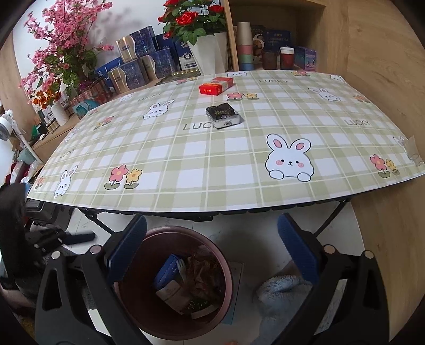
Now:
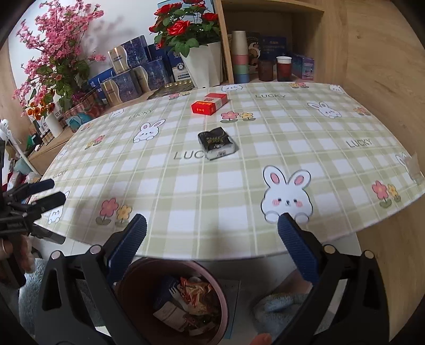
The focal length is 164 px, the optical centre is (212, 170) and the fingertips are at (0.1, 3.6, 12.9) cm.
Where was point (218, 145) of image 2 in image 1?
[225, 116]
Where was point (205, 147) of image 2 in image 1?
[213, 118]
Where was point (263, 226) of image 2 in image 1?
[268, 181]
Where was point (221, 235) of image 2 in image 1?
[229, 189]
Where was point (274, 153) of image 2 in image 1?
[276, 125]
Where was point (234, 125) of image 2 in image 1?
[239, 103]
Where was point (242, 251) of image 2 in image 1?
[249, 203]
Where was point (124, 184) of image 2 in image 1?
[134, 153]
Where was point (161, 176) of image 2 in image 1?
[171, 143]
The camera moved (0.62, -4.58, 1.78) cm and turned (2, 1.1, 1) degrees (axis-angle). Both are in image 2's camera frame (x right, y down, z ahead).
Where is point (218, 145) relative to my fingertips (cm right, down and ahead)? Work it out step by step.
In image 1: (225, 116)
Lens distortion: too large to triangulate
Depth ~ 26.6 cm
Right of the camera = (x - centre x) * depth / focal length = (218 - 212) * 26.6 / 164 = 1.0 cm
Down from the camera = (y - centre y) * depth / focal length = (145 - 170) * 26.6 / 164 = -4.1 cm
From the fingertips = (right, down, depth) - fingertips = (1.0, -4.1, 26.6) - (0.1, 3.6, 12.9) = (0.9, -7.7, 13.7) cm
Would closing now pinch that exact spot? no
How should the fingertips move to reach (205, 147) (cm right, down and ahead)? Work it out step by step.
In image 1: (213, 118)
Lens distortion: too large to triangulate
Depth ~ 26.4 cm
Right of the camera = (x - centre x) * depth / focal length = (205 - 212) * 26.4 / 164 = -1.1 cm
Down from the camera = (y - centre y) * depth / focal length = (147 - 170) * 26.4 / 164 = -3.7 cm
From the fingertips = (right, down, depth) - fingertips = (-1.1, -3.7, 26.4) - (0.1, 3.6, 12.9) = (-1.2, -7.3, 13.5) cm
Would closing now pinch that exact spot? no
